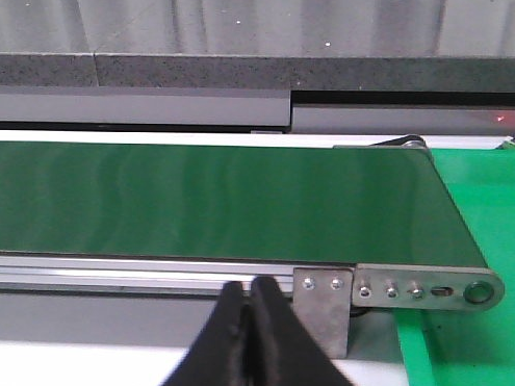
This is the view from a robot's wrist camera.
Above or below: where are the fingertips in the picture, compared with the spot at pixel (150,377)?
above

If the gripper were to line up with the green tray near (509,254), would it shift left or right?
right

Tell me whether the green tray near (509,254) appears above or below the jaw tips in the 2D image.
above

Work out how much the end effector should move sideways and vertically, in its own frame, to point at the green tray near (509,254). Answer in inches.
8.0 inches right / 5.0 inches down

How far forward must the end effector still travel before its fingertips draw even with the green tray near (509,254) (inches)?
~10.4 inches

